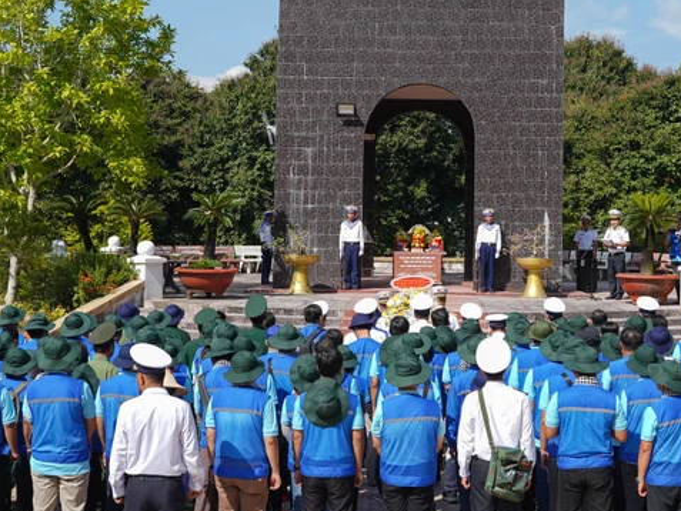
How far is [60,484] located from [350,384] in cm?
215

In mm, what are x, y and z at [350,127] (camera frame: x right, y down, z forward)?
(180, -2279, 18853)

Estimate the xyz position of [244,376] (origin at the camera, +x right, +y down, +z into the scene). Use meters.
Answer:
(-0.61, 0.77, 6.96)

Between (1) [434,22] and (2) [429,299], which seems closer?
(2) [429,299]

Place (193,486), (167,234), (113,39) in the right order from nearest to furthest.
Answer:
(193,486) → (113,39) → (167,234)

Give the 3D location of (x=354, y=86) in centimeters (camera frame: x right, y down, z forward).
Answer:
(26, -303, 1887)

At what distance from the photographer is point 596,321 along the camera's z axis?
9.90 meters

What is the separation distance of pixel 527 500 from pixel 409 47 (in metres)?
11.6

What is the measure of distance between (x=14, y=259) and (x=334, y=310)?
7.27m

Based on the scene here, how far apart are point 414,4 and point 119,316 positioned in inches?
427

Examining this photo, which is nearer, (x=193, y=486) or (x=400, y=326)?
(x=193, y=486)

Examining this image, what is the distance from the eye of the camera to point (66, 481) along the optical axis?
717 cm

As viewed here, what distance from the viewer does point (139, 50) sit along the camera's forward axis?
73.8ft

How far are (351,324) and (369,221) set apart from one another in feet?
39.3

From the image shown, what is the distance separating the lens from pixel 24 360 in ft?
25.6

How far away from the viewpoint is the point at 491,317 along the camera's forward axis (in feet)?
29.7

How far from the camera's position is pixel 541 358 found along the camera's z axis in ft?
26.8

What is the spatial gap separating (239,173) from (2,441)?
91.6ft

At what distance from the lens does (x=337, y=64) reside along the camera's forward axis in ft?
62.0

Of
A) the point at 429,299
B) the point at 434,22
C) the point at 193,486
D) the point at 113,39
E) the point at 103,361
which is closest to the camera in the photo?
the point at 193,486

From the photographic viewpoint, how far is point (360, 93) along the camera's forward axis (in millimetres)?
18855

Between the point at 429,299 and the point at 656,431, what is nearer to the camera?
the point at 656,431

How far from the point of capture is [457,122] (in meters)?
22.3
